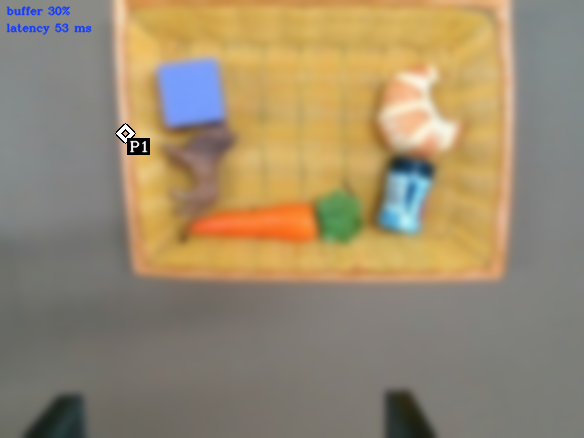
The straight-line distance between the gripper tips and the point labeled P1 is 40 cm.
